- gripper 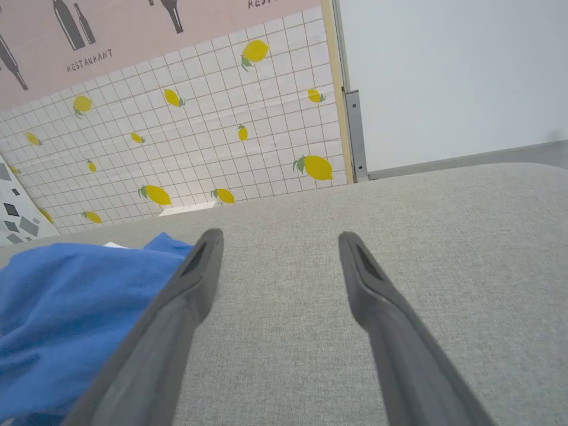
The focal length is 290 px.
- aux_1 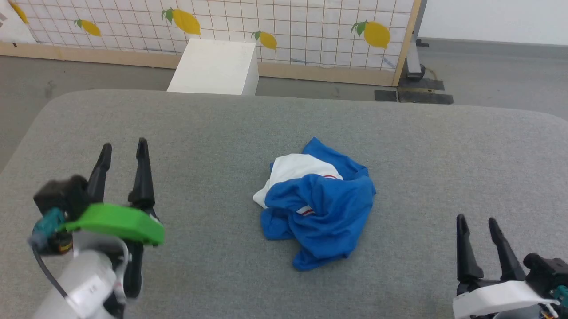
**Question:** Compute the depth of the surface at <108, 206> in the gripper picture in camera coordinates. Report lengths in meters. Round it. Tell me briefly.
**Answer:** About 1.10 m from the camera.

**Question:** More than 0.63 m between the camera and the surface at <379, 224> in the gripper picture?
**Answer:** nope

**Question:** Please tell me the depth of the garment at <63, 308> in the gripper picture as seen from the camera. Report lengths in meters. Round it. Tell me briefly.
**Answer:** Looks like 0.17 m.

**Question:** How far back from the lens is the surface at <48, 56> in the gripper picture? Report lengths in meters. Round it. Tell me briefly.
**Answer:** Somewhere near 0.82 m.

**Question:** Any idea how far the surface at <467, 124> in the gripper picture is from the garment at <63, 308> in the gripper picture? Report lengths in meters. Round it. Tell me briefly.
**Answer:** Approximately 1.15 m.

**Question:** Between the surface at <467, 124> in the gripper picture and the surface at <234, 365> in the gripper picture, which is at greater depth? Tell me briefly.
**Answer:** Probably the surface at <467, 124> in the gripper picture.

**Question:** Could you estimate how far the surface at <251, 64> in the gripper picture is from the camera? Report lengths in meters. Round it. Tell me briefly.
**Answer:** 0.78 m or so.

